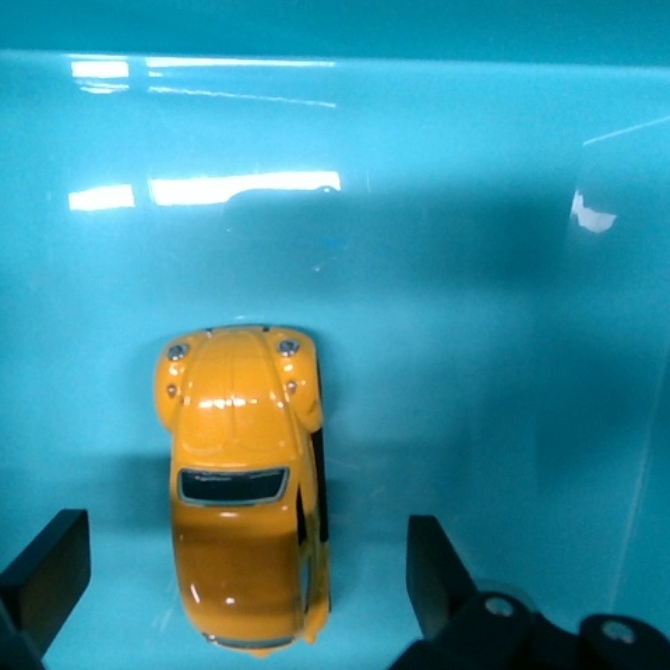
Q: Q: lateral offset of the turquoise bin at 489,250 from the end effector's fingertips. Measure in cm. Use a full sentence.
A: The left-right offset of the turquoise bin at 489,250 with respect to the end effector is 7.1 centimeters to the right.
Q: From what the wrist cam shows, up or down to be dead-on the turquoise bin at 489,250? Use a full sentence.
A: Aiming the end effector at the turquoise bin at 489,250 requires, in the camera image, a move up.
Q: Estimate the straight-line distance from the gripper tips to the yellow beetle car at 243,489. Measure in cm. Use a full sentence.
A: The distance separating the yellow beetle car at 243,489 from the fingertips is 2.8 centimeters.
